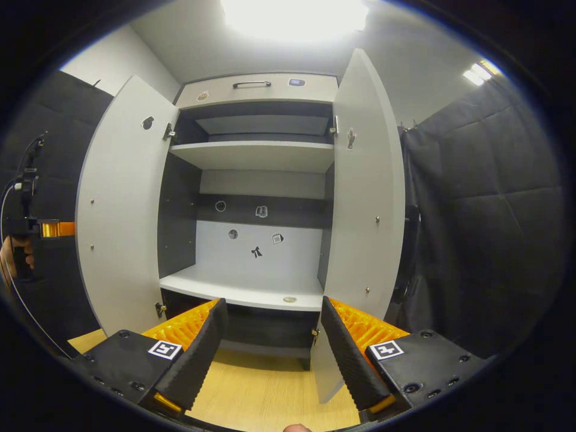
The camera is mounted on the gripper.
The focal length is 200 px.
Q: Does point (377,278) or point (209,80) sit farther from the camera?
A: point (209,80)
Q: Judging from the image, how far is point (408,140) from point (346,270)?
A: 124.7 centimetres
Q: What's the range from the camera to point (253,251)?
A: 74.0 centimetres
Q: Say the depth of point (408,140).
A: 105.2 centimetres
